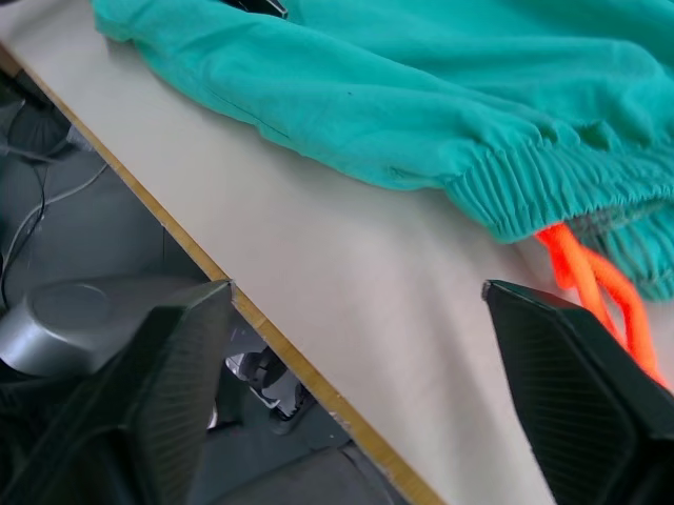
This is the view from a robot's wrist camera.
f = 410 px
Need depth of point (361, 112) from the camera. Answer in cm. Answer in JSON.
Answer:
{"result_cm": 15.5}
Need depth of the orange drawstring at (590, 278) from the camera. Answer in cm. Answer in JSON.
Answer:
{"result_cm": 12.0}
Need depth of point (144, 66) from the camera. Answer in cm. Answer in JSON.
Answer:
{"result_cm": 25.1}
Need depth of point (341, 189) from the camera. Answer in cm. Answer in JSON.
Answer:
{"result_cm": 18.0}
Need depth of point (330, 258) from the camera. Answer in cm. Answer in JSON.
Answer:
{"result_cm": 16.6}
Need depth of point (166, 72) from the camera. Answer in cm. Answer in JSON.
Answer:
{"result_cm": 22.3}
